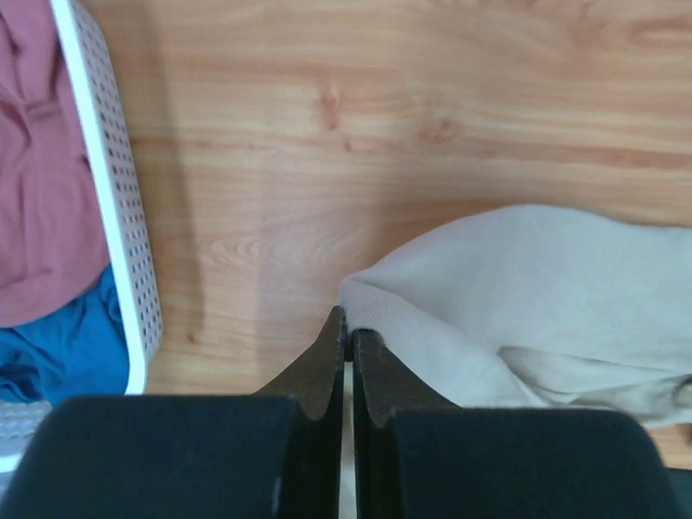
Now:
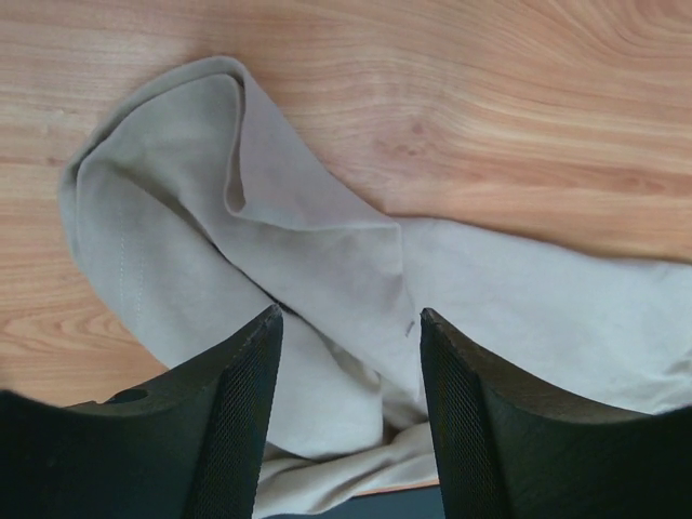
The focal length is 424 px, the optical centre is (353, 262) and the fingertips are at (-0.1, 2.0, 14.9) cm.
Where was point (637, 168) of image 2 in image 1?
[619, 147]
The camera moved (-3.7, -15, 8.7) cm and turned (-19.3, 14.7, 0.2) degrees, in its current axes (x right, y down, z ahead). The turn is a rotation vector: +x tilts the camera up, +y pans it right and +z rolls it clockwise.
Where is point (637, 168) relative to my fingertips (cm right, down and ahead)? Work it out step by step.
Same point in image 1: (619, 147)
Lens distortion: small
Corrected for the turn = (619, 147) rotated by (19.3, -14.7, -0.2) degrees = (512, -3)
Parallax in y = -3 - 168 = -171 px
Pixels from centre = -3 - 262 = -265 px
Depth = (focal length * move down - pixels from centre * move ahead) / parallax = (424 * (-15) - (-265) * 8.7) / (-171) = (-6360 - (-2305.5)) / (-171) = -4054.5 / (-171) = 23.7 cm
Right of the camera ~ 16.1 cm
Down from the camera ~ -5.4 cm
From the fingertips = (right, down, depth) - fingertips = (16.1, -5.4, 23.7) - (-0.1, 2.0, 14.9) = (16.2, -7.4, 8.8) cm
Between the fingers? no
